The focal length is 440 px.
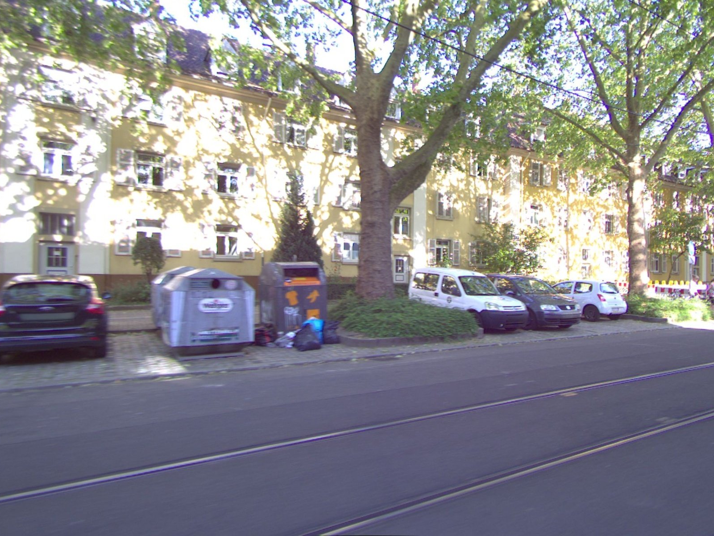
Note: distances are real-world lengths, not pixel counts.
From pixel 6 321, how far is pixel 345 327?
6.40 meters

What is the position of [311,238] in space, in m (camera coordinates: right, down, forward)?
(-2.11, -1.33, 20.54)

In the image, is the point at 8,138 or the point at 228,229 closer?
the point at 8,138

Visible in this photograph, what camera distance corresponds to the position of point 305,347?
30.3 feet

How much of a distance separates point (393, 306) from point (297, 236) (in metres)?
9.99

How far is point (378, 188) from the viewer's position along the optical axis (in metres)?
11.9

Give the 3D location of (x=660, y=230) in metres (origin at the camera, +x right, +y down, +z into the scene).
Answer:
(25.78, -3.02, 36.66)

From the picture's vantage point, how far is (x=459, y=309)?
11.4 m

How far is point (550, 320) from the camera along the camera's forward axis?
12719mm

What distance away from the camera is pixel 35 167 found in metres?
17.9

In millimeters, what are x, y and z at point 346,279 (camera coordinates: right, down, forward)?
(-565, 647, 24801)

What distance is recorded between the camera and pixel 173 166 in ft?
67.0

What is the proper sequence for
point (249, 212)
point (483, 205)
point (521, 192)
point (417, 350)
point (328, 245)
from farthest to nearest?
point (521, 192)
point (483, 205)
point (328, 245)
point (249, 212)
point (417, 350)

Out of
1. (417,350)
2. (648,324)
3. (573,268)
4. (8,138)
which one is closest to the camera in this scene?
(417,350)

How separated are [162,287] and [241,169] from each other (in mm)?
14343

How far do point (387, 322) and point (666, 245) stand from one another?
35.5 meters

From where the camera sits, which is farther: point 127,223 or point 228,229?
point 228,229

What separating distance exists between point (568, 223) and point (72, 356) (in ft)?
112

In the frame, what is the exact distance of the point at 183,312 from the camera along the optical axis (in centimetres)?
795

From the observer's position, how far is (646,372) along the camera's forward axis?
6.89 m

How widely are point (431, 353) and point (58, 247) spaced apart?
17.0 m

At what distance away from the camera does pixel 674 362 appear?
25.1 ft

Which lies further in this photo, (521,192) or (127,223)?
(521,192)
